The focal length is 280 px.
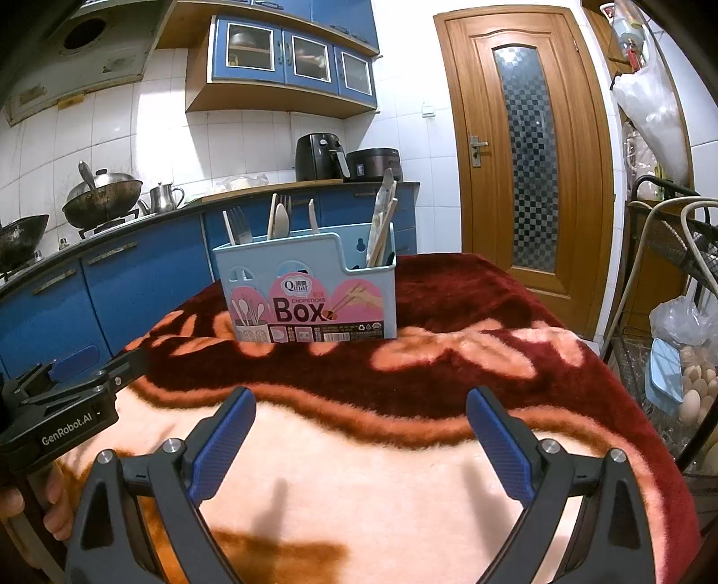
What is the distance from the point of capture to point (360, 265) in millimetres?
308

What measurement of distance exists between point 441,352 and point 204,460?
0.675ft

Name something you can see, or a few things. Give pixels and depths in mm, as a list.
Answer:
- orange-brown wooden door (525, 148): 1031 mm
- pale blue utensil box (310, 288): 258 mm
- plush blanket (404, 472): 130 mm

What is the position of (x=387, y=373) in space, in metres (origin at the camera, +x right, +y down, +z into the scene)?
(0.022, 0.049, 0.214)

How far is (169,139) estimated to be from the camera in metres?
0.834

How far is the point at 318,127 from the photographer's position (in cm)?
145.1

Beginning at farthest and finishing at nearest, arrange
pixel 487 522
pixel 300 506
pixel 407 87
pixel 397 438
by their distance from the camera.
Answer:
pixel 407 87, pixel 397 438, pixel 300 506, pixel 487 522

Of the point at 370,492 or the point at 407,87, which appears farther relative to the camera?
the point at 407,87

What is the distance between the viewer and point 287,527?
10.2cm

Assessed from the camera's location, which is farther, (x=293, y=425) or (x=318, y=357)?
(x=318, y=357)

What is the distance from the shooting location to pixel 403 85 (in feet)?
4.054

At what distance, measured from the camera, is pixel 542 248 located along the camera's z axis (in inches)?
46.99

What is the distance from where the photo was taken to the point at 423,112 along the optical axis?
126.2cm

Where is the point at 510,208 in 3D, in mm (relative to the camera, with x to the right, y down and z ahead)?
(794, -546, 1222)

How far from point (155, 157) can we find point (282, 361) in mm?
1232

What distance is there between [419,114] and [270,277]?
5.174 feet

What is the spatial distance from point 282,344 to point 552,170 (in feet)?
4.818

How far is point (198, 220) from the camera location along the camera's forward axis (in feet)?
2.156
